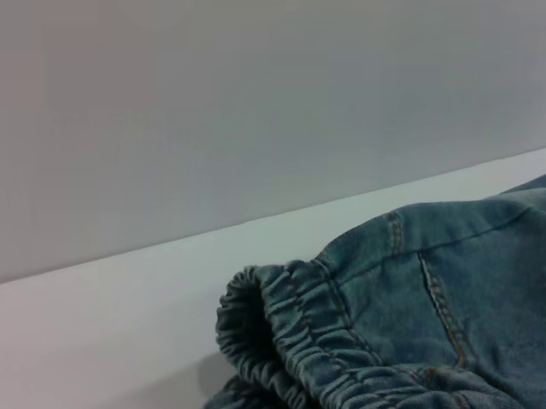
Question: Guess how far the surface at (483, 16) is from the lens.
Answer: 44.4cm

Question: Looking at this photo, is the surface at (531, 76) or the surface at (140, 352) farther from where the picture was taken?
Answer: The surface at (531, 76)

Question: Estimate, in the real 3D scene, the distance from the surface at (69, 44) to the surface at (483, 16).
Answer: 32.1cm

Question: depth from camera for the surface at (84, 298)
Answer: 33.4cm

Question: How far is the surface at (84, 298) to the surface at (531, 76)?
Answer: 43.3cm

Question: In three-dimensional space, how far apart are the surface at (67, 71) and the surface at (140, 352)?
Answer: 15.8cm

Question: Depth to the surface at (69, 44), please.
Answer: 29.5cm

